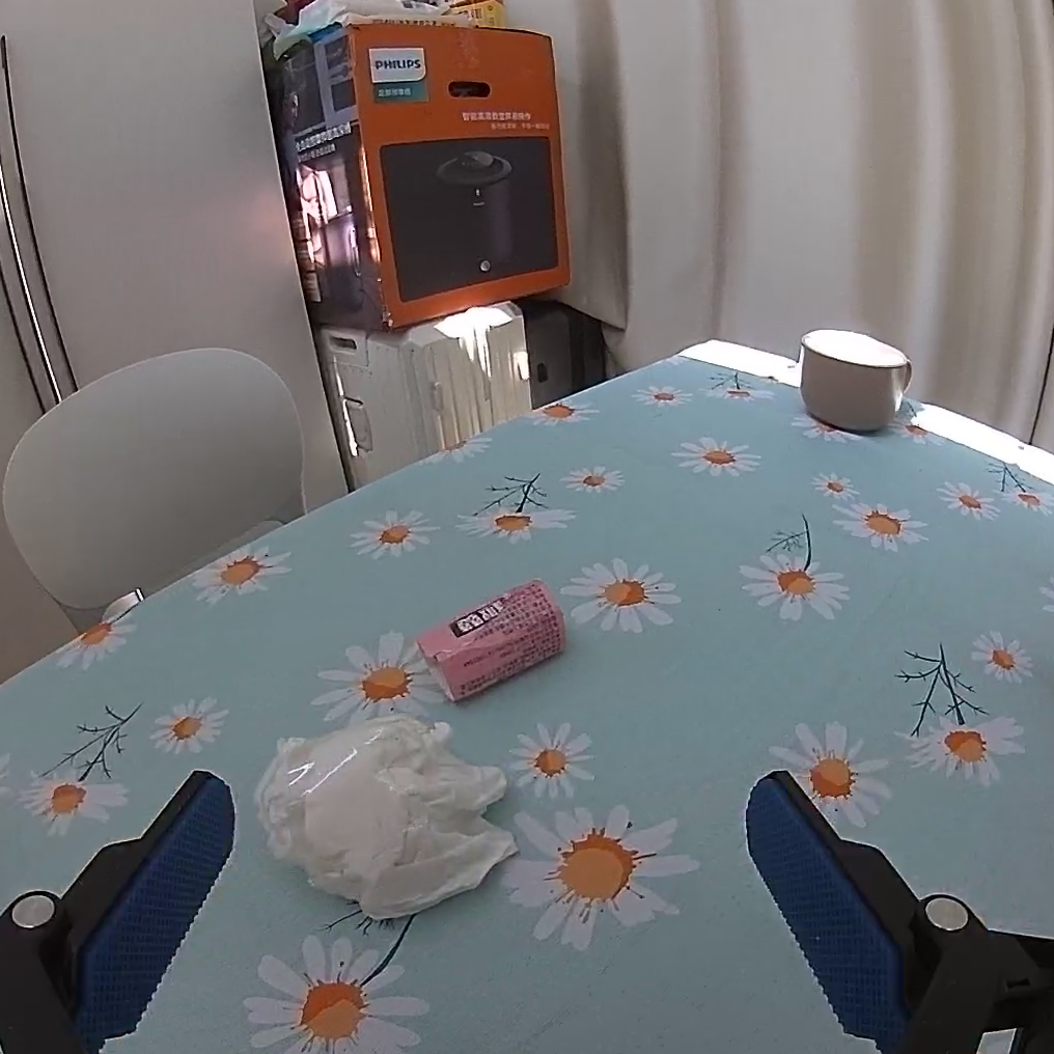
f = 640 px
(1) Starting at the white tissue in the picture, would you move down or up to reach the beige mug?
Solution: up
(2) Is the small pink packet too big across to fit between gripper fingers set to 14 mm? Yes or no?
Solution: yes
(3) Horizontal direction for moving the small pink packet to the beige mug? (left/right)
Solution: right
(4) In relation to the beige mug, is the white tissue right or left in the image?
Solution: left
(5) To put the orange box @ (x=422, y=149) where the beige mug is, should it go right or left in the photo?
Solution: right
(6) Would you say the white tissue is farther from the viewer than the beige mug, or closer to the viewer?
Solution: closer
